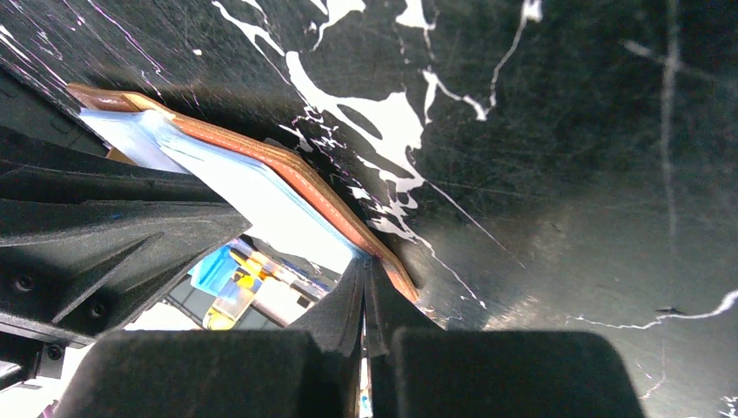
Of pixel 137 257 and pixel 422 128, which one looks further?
pixel 137 257

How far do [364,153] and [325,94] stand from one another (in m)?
0.016

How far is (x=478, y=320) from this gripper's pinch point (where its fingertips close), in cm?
5.2

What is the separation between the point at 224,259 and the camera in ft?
2.799

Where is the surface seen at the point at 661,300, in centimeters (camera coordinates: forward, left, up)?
(6.5, -5.1, -1.5)

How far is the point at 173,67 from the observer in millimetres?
99

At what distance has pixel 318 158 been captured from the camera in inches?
3.84

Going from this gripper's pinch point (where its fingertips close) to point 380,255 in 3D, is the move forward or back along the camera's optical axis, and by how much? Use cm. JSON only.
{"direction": "back", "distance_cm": 1.8}

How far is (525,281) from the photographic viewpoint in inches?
3.58

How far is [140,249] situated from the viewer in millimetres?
147

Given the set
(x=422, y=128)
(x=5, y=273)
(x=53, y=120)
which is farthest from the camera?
(x=53, y=120)

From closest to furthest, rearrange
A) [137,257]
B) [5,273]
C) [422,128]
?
[422,128], [5,273], [137,257]

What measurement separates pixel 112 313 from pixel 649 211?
0.616 feet

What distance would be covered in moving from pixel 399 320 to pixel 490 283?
0.036 metres

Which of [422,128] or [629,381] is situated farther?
[422,128]

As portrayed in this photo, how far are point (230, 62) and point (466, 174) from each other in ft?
0.178

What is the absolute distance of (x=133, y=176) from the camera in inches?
5.78

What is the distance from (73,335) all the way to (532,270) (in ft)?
0.554

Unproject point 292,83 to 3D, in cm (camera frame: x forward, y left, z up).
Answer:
(7.2, 1.5, 2.5)

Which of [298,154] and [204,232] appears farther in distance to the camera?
[204,232]

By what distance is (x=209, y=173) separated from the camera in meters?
0.137

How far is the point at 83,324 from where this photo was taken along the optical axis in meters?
0.150

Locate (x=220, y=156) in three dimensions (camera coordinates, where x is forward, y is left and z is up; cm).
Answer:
(11.4, 4.5, 1.7)

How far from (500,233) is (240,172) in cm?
7.8

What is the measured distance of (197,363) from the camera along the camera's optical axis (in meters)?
0.032

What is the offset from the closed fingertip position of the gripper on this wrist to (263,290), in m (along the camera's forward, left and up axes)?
(0.743, 0.250, -0.164)

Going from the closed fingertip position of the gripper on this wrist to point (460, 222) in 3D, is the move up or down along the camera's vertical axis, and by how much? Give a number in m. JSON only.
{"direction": "up", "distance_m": 0.017}
